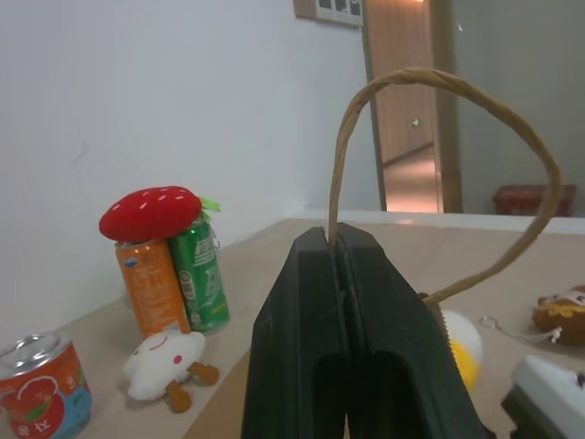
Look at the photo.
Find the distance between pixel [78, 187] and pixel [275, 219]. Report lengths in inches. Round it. 17 inches
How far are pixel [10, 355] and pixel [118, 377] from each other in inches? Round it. 5 inches
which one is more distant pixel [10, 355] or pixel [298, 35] pixel [298, 35]
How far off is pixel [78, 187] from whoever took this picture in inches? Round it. 23 inches
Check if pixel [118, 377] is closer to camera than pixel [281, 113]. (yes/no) yes
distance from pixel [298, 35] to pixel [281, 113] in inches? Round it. 9 inches
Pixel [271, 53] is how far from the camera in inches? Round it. 35 inches
